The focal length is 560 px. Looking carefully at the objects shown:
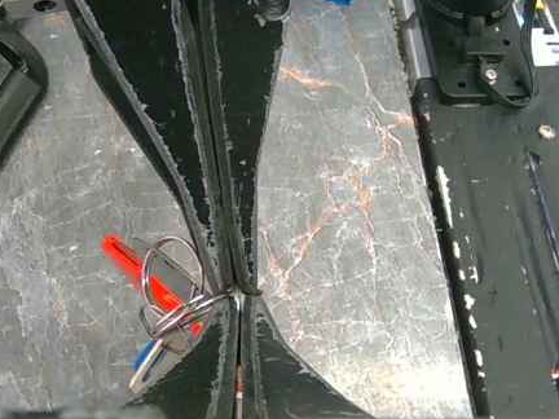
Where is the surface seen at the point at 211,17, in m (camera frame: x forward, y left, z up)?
(0.105, 0.013, 0.035)

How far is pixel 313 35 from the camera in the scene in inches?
17.21

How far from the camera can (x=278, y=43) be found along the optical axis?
0.366 ft

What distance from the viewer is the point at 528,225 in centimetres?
35.5

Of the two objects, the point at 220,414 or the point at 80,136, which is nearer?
the point at 220,414

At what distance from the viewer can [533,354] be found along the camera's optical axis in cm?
31.2

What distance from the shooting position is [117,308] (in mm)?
319

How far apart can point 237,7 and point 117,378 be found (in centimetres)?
24.6

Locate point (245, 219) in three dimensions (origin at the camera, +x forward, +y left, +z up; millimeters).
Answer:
(133, 8, -2)

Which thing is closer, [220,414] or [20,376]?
[220,414]

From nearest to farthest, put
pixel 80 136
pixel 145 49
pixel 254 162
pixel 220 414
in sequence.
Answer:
pixel 220 414 < pixel 145 49 < pixel 254 162 < pixel 80 136

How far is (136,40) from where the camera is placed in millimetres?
103

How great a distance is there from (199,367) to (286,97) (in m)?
0.327

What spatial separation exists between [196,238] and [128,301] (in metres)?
0.204

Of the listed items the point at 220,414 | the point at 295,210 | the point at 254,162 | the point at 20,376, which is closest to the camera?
the point at 220,414

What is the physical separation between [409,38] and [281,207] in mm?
180

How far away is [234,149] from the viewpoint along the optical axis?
0.122 m

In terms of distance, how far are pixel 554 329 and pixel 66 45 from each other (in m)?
0.387

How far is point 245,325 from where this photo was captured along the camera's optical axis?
121mm

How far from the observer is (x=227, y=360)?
3.90 inches

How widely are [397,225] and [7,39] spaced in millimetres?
287

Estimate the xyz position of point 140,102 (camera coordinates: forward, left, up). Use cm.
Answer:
(11.0, 2.8, 2.1)

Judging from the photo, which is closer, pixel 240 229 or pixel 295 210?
pixel 240 229
